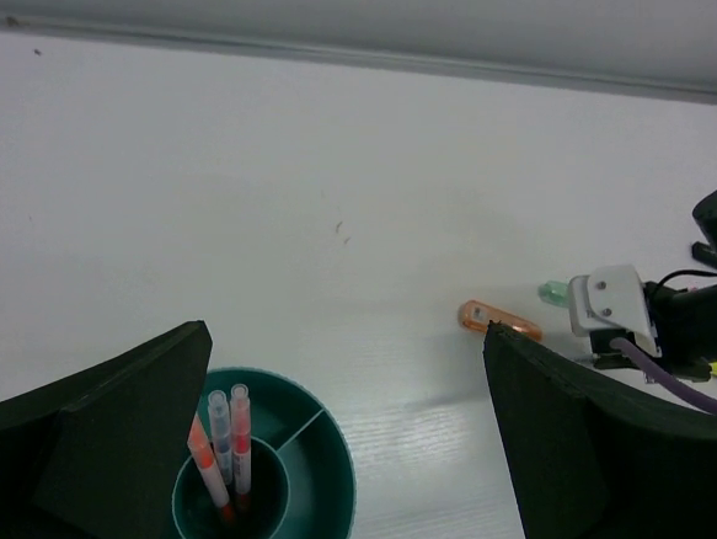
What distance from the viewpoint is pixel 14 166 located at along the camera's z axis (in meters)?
0.421

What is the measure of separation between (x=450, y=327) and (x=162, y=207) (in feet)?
0.954

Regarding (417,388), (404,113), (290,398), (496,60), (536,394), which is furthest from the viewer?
(496,60)

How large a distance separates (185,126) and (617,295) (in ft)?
1.370

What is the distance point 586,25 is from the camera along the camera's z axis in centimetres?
64.8

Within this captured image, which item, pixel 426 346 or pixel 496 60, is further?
pixel 496 60

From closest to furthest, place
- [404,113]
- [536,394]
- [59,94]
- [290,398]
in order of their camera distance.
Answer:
[536,394] → [290,398] → [59,94] → [404,113]

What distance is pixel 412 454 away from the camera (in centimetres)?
40.4

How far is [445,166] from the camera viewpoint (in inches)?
21.52

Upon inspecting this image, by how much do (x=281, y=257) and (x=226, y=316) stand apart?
0.244 ft

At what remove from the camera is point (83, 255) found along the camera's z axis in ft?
1.326

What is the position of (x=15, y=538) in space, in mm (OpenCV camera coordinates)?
(-50, 40, 71)

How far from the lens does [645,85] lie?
29.04 inches

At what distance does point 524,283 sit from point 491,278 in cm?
3.9

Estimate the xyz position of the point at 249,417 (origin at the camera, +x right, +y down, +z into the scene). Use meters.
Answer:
(-0.055, 0.075, 0.243)

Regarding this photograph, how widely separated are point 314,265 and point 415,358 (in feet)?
0.418

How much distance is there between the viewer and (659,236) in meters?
0.588

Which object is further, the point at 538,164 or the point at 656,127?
the point at 656,127

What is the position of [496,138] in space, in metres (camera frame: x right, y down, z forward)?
(0.168, -0.160, 0.586)

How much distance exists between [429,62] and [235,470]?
1.805 feet

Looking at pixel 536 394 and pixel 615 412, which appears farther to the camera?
pixel 536 394

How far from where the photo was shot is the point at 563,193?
22.69 inches

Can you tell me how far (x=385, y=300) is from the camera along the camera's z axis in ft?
1.500
